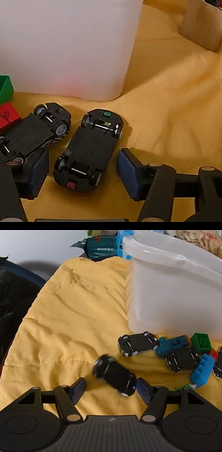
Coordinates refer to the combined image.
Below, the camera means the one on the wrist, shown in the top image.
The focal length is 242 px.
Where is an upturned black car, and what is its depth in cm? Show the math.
Location: (88, 148)
Edges: (70, 140), (109, 160)
Apparent size = sqrt((109 - 70)**2 + (160 - 140)**2) = 44 px
True size ~ 2.9 cm
Distance from the camera = focal length * true size / apparent size = 242 * 2.9 / 44 = 15.9 cm
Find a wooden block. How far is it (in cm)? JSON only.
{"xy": [204, 25], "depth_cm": 28.1}
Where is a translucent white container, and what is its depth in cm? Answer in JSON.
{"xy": [9, 15], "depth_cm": 15.6}
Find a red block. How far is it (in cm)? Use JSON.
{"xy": [4, 117], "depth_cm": 17.4}
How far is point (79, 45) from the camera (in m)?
0.172
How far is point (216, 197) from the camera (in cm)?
6.4
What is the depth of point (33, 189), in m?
0.094
